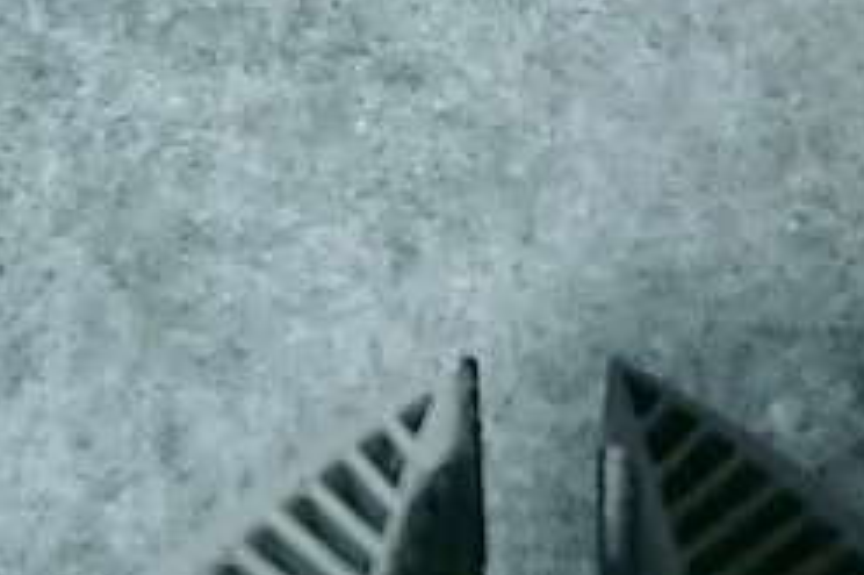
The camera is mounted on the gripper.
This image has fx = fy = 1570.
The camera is 152 millimeters above the table.
